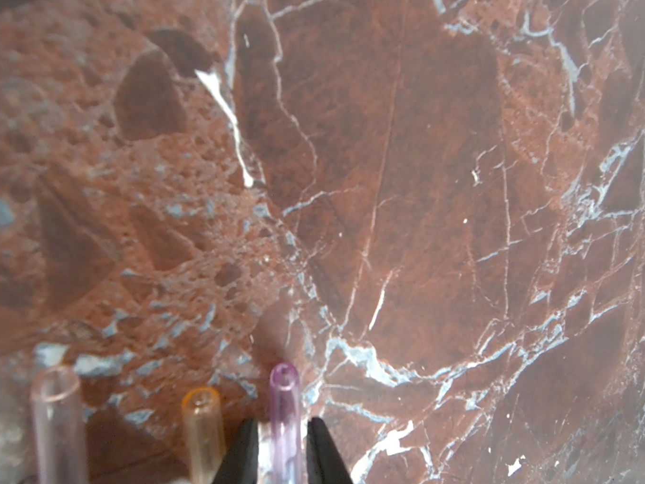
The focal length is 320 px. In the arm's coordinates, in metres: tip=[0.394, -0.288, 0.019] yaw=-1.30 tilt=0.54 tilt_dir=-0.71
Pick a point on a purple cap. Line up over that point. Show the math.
Purple cap: pixel (284, 404)
Where the gripper would land: (275, 426)
Gap right in the picture ≈ 0.003 m
Gap up in the picture ≈ 0.006 m
Picture right, in the arm's axes = (cos(yaw), sin(yaw)) = (cos(-1.30), sin(-1.30)) = (0.267, -0.964)
Picture up, in the arm's axes = (-sin(yaw), cos(yaw)) = (0.964, 0.267)
Move = gap right · picture right + gap up · picture up = 0.003 · (0.267, -0.964) + 0.006 · (0.964, 0.267) = (0.007, -0.001) m
New position = tip + move = (0.394, -0.288) + (0.007, -0.001) = (0.401, -0.289) m
Length of the move = √(0.007² + (-0.001)²) = 0.007 m
Lined up already (within 0.02 m)? 0.007 < 0.02, so yes
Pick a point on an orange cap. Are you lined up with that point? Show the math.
Orange cap: pixel (203, 424)
Where the gripper would land: (275, 426)
Gap right in the picture ≈ -0.022 m
Gap up in the picture ≈ 0.007 m
Picture right, in the arm's axes = (cos(yaw), sin(yaw)) = (cos(-1.30), sin(-1.30)) = (0.267, -0.964)
Picture up, in the arm's axes = (-sin(yaw), cos(yaw)) = (0.964, 0.267)
Move = gap right · picture right + gap up · picture up = -0.022 · (0.267, -0.964) + 0.007 · (0.964, 0.267) = (0.001, 0.023) m
New position = tip + move = (0.394, -0.288) + (0.001, 0.023) = (0.395, -0.265) m
Length of the move = √(0.001² + 0.023²) = 0.023 m
Lined up (within 0.02 m)? 0.023 ≥ 0.02, so no
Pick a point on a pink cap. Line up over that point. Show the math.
Pink cap: pixel (56, 424)
Where the gripper would land: (275, 426)
Gap right in the picture ≈ -0.055 m
Gap up in the picture ≈ 0.017 m
Picture right, in the arm's axes = (cos(yaw), sin(yaw)) = (cos(-1.30), sin(-1.30)) = (0.267, -0.964)
Picture up, in the arm's axes = (-sin(yaw), cos(yaw)) = (0.964, 0.267)
Move = gap right · picture right + gap up · picture up = -0.055 · (0.267, -0.964) + 0.017 · (0.964, 0.267) = (0.002, 0.058) m
New position = tip + move = (0.394, -0.288) + (0.002, 0.058) = (0.396, -0.230) m
Length of the move = √(0.002² + 0.058²) = 0.058 m
Lined up already (within 0.02 m)? 0.058 ≥ 0.02, so no
